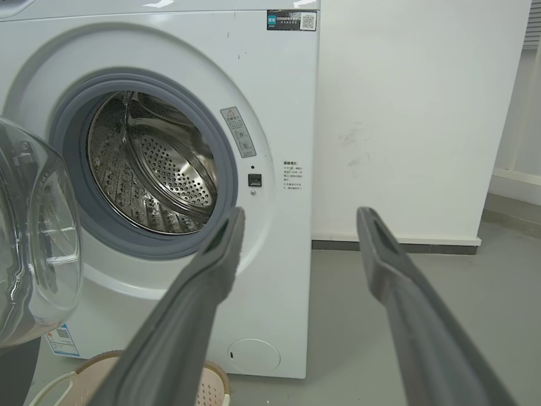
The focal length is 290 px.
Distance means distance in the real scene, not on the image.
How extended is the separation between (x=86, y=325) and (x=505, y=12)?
1.44 metres

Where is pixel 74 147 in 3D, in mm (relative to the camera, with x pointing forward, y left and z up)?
(547, 359, 102)

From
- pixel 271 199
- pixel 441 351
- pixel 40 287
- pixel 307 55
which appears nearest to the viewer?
pixel 441 351

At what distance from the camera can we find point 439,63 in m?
0.88

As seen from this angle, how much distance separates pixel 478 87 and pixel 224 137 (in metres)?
0.92

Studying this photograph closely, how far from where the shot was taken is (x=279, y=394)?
636 mm

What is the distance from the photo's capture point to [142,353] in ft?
0.20

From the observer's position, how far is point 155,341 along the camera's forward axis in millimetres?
65

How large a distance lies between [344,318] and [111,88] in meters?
0.79

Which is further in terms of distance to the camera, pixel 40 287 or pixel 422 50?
pixel 422 50

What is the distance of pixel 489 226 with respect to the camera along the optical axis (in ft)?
4.27

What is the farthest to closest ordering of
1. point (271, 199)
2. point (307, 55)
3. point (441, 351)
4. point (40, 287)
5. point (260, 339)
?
1. point (260, 339)
2. point (271, 199)
3. point (307, 55)
4. point (40, 287)
5. point (441, 351)

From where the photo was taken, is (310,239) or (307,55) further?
(310,239)

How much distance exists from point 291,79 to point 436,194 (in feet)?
2.88

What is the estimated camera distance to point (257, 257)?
524 mm

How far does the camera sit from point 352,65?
3.010ft

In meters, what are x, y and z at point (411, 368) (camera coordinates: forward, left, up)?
(0.064, -0.033, -0.039)

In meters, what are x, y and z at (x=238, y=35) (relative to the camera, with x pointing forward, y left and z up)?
(0.396, 0.044, 0.233)

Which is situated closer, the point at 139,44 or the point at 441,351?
the point at 441,351

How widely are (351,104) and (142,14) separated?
0.72 m

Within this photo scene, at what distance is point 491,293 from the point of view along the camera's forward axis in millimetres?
883

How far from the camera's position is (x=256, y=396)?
635mm

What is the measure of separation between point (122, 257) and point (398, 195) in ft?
3.00
